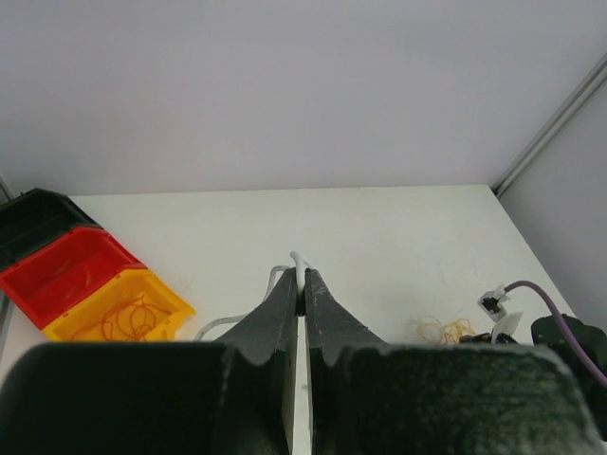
Query: Which one is less deep in the scene, the spot at pixel (457, 177) or the spot at pixel (516, 332)?
Result: The spot at pixel (516, 332).
Query: What's the z-distance of the spot at pixel (243, 172) from the camera, in centimeters? Roughly is fine. Say it as you would aloud.
Result: Eighty-one centimetres.
Query: Does the gap between the lens and the spot at pixel (417, 321) exceed 200 centimetres? Write 1 for yes and 0 for no.
Result: 0
Query: From the camera, how far is the spot at pixel (247, 201), in centimeters? Roughly is fine. Say it as you would aloud.
Result: Eighty-three centimetres.
Query: Find the distance between the spot at pixel (350, 252) and the spot at pixel (417, 321). (in centimeters) Roughly is fine. Say it as you would aloud.
Result: Twenty centimetres.
Query: Compute the depth of the spot at pixel (350, 252) in camera coordinates. (in centimeters) Roughly is fine. Say it as you would aloud.
Result: Eighty centimetres.
Query: If I'm looking through this camera, how far away is the spot at pixel (179, 234), in centimeters? Roughly is fine. Say it as you would aloud.
Result: Seventy-four centimetres.
